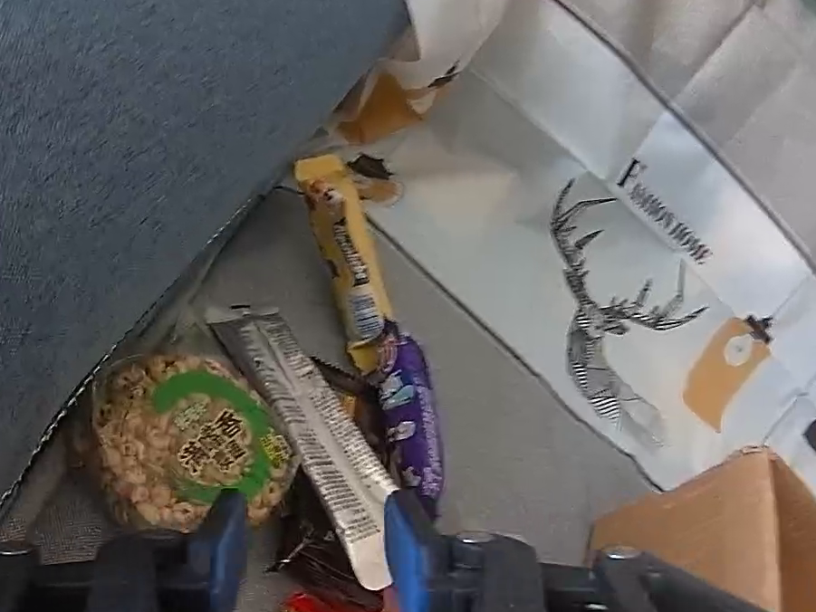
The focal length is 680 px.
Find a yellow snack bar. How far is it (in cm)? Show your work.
Location: (338, 218)
Edges: (318, 156), (378, 353)
Size in pixels = √((378 − 318)² + (353 − 156)²) = 206 px
Real size ≈ 11.2 cm
Distance = focal length × real size ÷ size in pixels = 680 × 11.2 ÷ 206 = 37.0 cm
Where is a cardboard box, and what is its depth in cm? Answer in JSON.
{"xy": [745, 524], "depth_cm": 29.1}
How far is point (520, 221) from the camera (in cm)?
53.5
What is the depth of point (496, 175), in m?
0.525
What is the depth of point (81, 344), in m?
0.168
